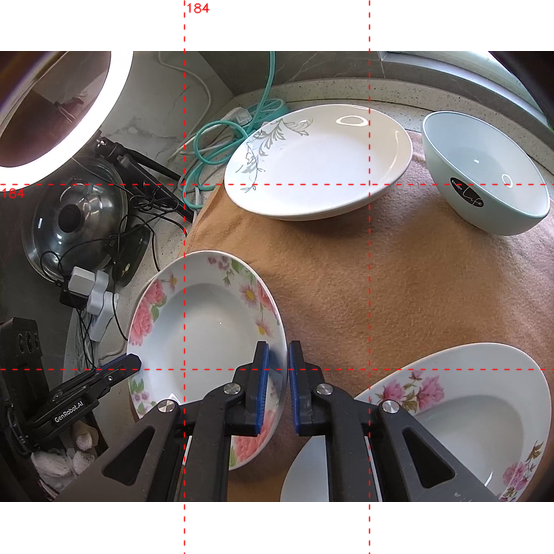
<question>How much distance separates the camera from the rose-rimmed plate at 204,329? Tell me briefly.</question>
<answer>Looks like 17.9 centimeters.</answer>
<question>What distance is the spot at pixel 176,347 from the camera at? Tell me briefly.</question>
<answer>Roughly 18.7 centimeters from the viewpoint.</answer>
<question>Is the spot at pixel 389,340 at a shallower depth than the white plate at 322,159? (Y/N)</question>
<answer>Y</answer>
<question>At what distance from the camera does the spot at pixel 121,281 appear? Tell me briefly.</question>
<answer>Approximately 33.9 centimeters.</answer>
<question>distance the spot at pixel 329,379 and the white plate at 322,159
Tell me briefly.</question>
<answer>roughly 19.8 centimeters</answer>
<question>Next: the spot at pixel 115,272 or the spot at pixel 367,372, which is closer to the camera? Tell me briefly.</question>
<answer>The spot at pixel 367,372, by the look of it.</answer>
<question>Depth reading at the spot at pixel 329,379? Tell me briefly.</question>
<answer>About 12.8 centimeters from the camera.</answer>
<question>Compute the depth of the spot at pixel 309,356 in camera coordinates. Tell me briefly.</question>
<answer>Its depth is about 13.8 centimeters.</answer>
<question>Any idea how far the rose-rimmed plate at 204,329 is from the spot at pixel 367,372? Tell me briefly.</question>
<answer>approx 13.5 centimeters</answer>
